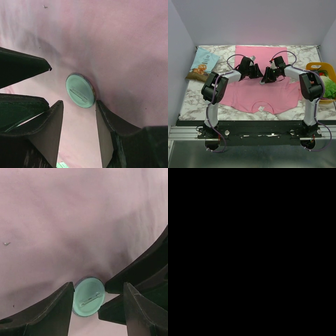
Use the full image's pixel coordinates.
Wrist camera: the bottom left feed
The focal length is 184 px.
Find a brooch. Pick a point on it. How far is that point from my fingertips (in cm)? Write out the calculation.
Where the fingertips would meet: pixel (97, 286), depth ≈ 14.9 cm
Brooch: pixel (88, 297), depth ≈ 19.1 cm
Ahead = object depth − fingertip depth = 19.1 − 14.9 = 4.2 cm
Right of the fingertips ≈ -1.1 cm
Down from the fingertips ≈ 1.6 cm
Distance = √(ahead² + right² + down²) = √(4.2² + (-1.1)² + 1.6²) = 4.6 cm
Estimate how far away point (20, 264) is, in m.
0.144
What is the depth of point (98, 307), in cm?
20.1
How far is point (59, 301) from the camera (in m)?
0.105
